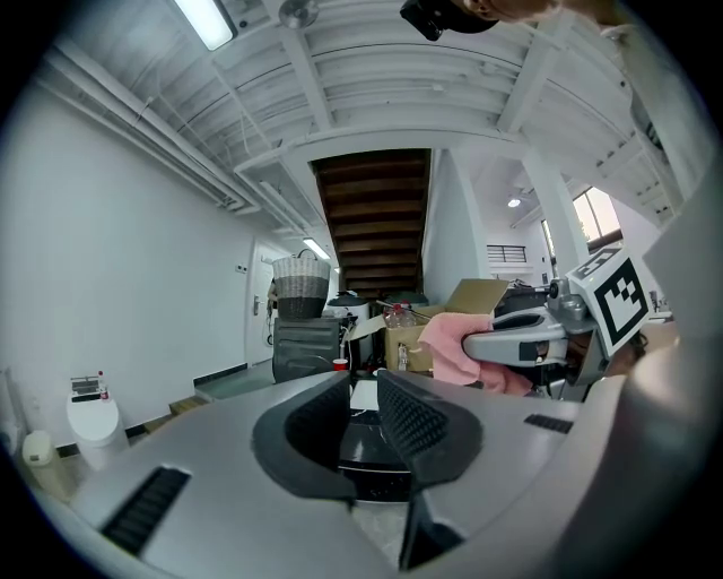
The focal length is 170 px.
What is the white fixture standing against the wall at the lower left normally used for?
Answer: It appears to be a toilet, which is normally used for disposing of human bodily waste.
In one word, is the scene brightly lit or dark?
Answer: Bright
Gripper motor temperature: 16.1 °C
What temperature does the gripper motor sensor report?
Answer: 16.1 °C
Looking at this photo, what's the depth of the point at (424, 232)? Roughly is fine.
Answer: 7 feet
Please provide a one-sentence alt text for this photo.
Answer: A fisheye view past dark gripper fingers shows a white-walled room with a wooden staircase, a woven basket, cardboard boxes and a second gripper holding a pink cloth.
